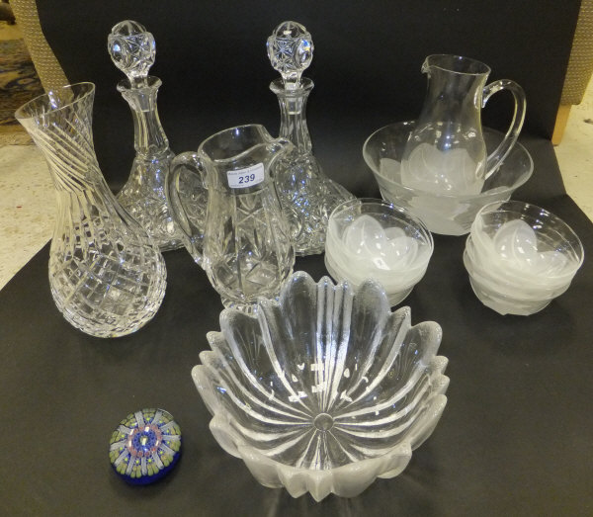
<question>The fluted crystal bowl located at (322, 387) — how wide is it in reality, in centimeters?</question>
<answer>20.5 centimeters</answer>
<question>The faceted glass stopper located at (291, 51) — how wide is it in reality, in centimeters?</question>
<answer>4.5 centimeters</answer>
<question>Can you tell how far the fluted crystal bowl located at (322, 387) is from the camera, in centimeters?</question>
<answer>75.9 centimeters</answer>
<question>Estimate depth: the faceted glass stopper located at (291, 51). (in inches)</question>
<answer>30.4 inches</answer>
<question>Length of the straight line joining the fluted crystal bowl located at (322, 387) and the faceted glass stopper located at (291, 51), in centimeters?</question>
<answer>33.6 centimeters</answer>
